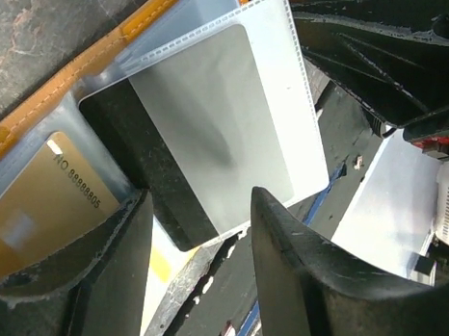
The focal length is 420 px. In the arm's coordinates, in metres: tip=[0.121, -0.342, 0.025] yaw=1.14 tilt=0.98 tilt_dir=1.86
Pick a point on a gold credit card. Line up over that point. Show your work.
Gold credit card: at (58, 202)
Where the gripper would land: (189, 194)
Offset right in the picture: about -0.047 m
Offset up in the picture: about 0.011 m
Picture right, in the arm's axes = (cos(yaw), sin(yaw)) = (cos(1.14), sin(1.14)) = (0.418, 0.909)
Picture up, in the arm's axes = (-sin(yaw), cos(yaw)) = (-0.909, 0.418)
Move = offset right * picture right + offset up * picture up = -0.047 * (0.418, 0.909) + 0.011 * (-0.909, 0.418) = (-0.030, -0.038) m
Target = tip + move = (0.121, -0.342) + (-0.030, -0.038) = (0.091, -0.380) m
Distance to move = sqrt((-0.030)^2 + (-0.038)^2) = 0.048 m
Lined up already (within 0.02 m)? 0.048 >= 0.02, so no
